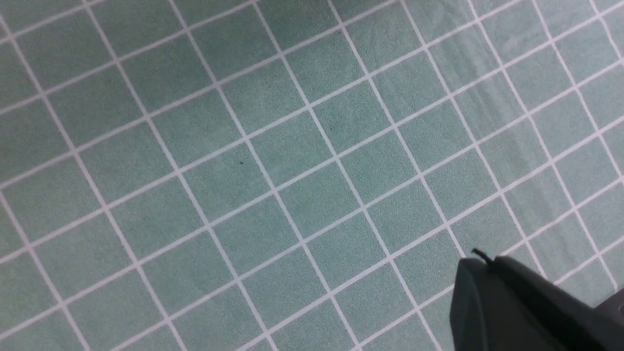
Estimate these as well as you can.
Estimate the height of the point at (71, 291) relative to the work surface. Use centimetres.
approximately 0.0 centimetres
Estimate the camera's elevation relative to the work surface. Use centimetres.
approximately 29.3 centimetres
